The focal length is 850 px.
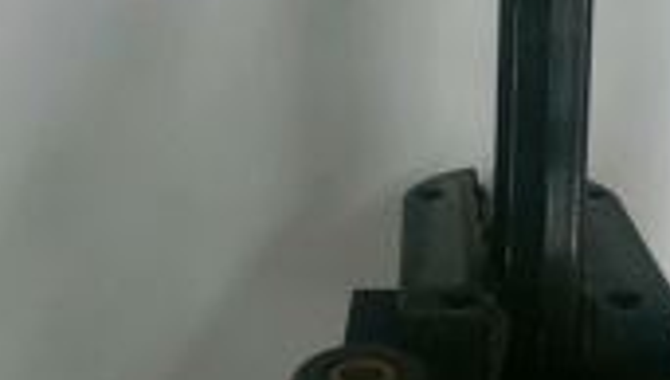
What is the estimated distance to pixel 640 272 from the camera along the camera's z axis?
85 millimetres

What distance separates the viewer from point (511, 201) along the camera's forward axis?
0.256ft

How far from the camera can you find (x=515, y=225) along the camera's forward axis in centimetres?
7.8

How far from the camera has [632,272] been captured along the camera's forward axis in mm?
85

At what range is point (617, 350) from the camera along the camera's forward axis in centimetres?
7.6

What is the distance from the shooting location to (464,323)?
3.03 inches

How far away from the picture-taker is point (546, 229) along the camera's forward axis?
0.08 m
